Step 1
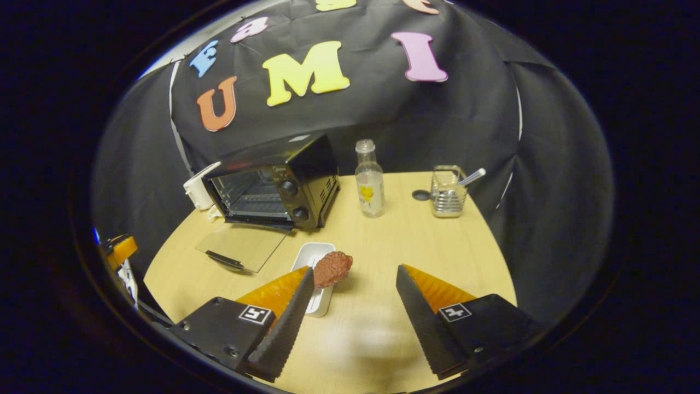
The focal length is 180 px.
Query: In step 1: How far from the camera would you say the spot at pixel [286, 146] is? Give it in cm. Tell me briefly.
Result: Approximately 38.5 centimetres.
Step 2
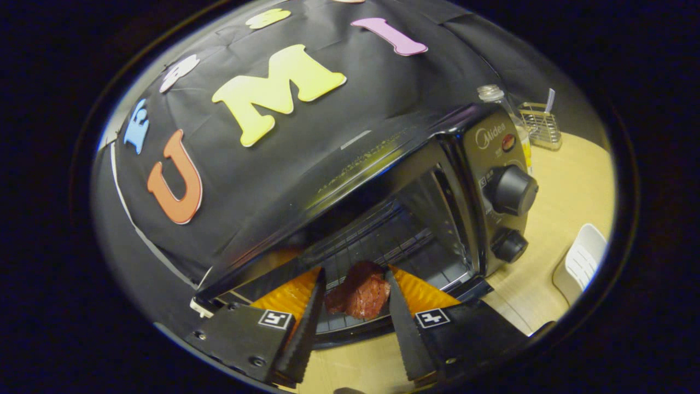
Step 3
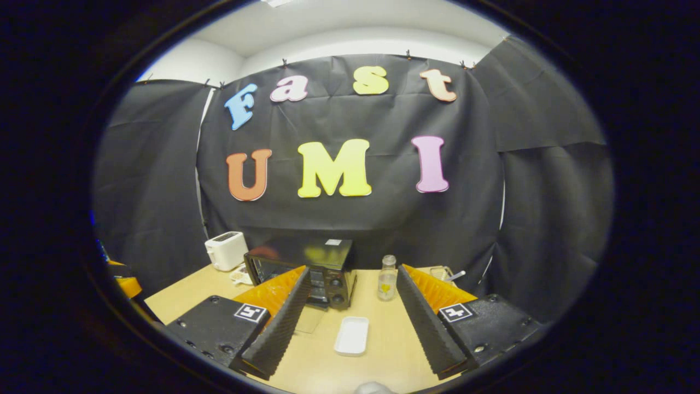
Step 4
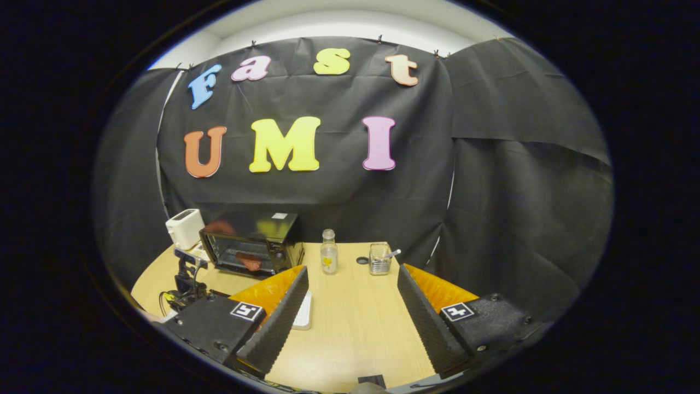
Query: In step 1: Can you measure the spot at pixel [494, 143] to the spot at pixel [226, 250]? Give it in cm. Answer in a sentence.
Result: That's roughly 105.1 centimetres.
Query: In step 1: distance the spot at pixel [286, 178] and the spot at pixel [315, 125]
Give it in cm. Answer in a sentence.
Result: That's roughly 43.5 centimetres.
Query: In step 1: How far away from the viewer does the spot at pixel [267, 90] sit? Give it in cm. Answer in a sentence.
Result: It's about 54.6 centimetres away.
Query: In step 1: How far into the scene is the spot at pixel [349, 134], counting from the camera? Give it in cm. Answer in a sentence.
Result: I'd estimate 63.0 centimetres.
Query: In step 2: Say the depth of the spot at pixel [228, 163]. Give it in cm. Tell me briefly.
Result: About 40.6 centimetres.
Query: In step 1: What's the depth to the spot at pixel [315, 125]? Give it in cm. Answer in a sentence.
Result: It's roughly 62.6 centimetres from the lens.
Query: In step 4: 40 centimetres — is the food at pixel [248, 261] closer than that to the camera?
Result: No
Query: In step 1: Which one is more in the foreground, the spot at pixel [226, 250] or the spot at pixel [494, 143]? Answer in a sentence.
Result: The spot at pixel [226, 250] is closest.
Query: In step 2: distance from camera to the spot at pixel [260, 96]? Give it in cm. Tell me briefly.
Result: Depth: 36.9 centimetres.
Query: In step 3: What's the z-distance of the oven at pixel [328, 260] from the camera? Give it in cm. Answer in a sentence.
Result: The camera is 45.6 centimetres from the oven at pixel [328, 260].
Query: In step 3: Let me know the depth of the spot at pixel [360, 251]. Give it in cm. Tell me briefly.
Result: Roughly 82.2 centimetres from the viewpoint.
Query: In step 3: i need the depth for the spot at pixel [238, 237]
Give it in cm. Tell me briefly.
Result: 74.7 centimetres.
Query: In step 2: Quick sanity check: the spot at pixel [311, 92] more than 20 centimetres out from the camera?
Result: Yes
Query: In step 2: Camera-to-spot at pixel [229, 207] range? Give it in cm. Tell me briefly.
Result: About 44.3 centimetres.
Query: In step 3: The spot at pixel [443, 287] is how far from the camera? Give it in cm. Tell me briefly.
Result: About 9.4 centimetres from the camera.
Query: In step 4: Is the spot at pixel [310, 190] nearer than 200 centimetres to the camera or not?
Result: Yes
